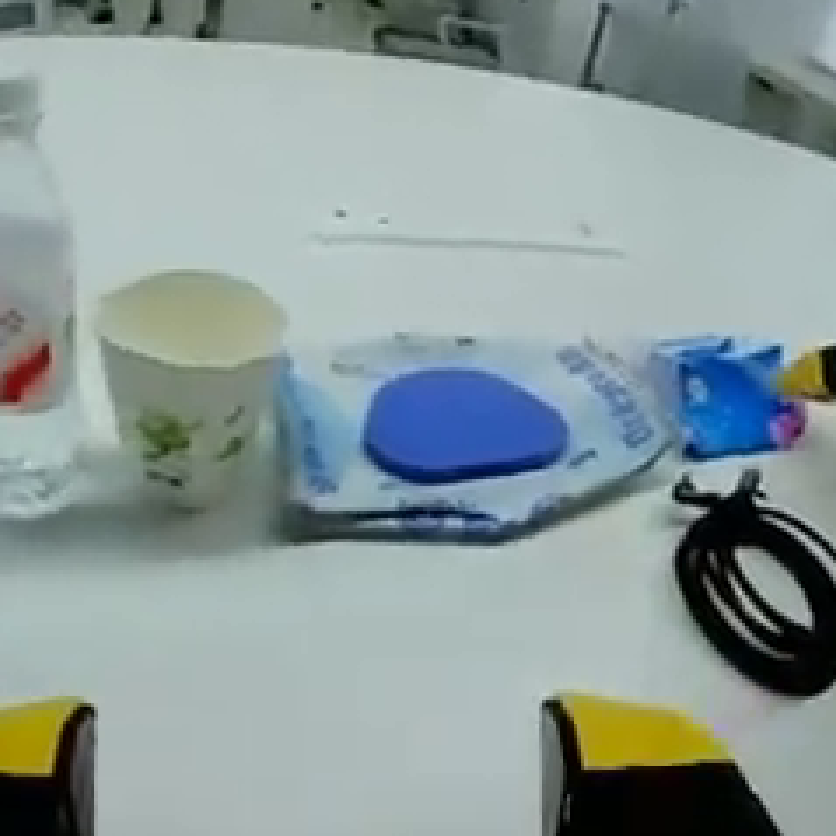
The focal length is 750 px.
Query: If a divider is placed between the blue lid @ (438, 424) and the paper cup @ (190, 337), on which side of it in the image does the paper cup @ (190, 337) end up, right or left?
a) left
b) right
Result: a
Query: With x counting up from the image's left edge, would assigning the blue lid @ (438, 424)'s x to the paper cup @ (190, 337) by mistake give an x that is too large or too small?
a) too small
b) too large
Result: b
